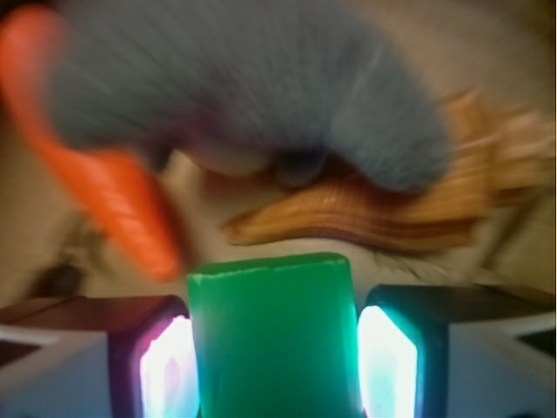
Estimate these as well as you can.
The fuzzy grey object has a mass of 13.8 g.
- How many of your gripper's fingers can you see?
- Two fingers
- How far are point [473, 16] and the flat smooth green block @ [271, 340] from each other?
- ~0.108 meters
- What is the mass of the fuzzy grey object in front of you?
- The fuzzy grey object has a mass of 13.8 g.
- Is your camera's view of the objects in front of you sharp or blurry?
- Blurry, especially toward the edges
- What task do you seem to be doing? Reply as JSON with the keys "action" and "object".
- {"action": "gripping", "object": "green block"}
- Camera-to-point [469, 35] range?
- ~0.078 meters
